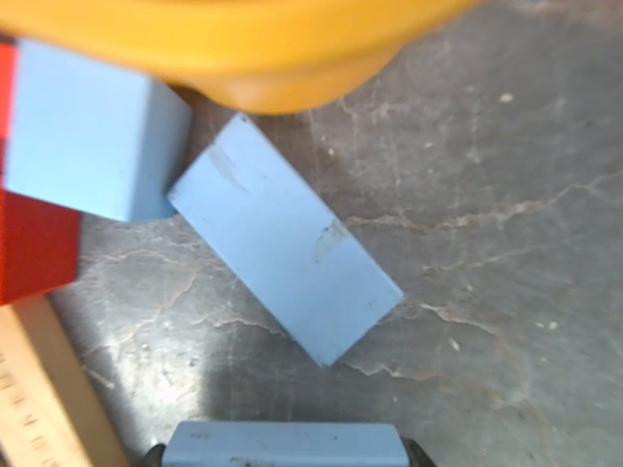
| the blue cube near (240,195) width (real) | 2.8 cm. |
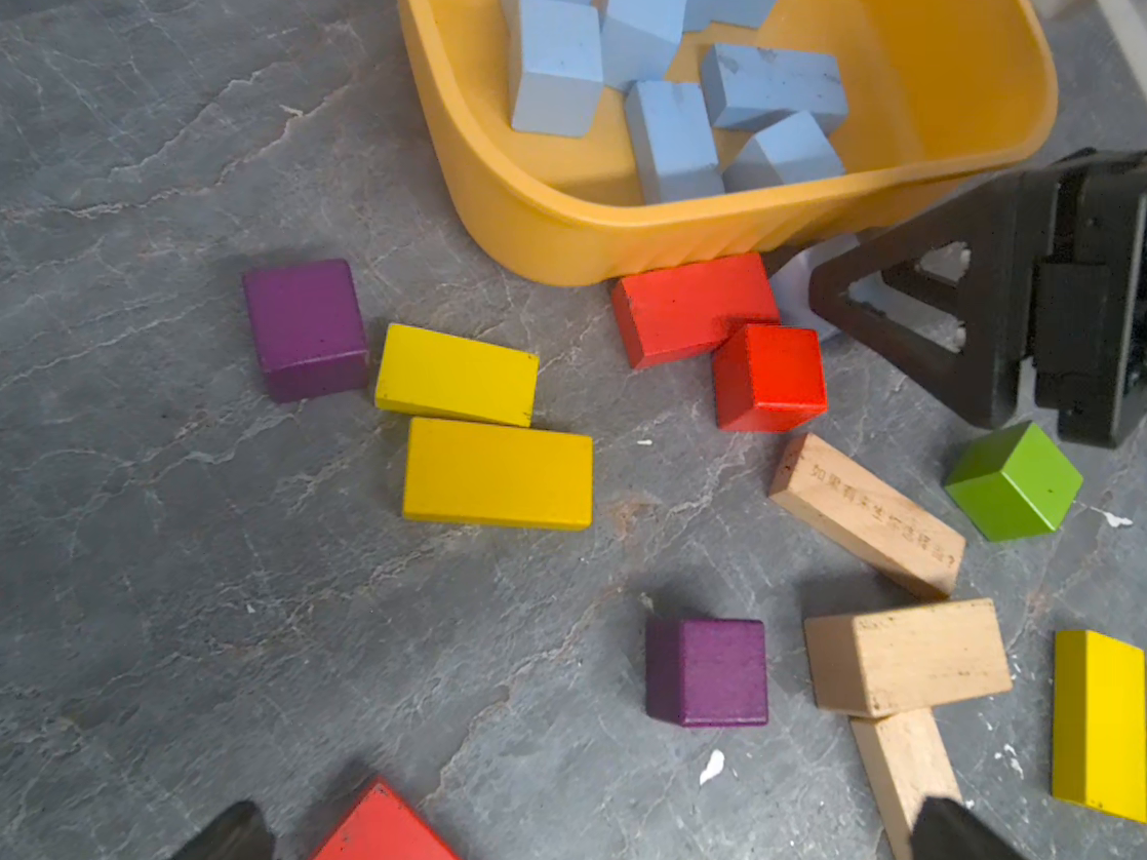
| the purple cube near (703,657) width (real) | 3.7 cm. |
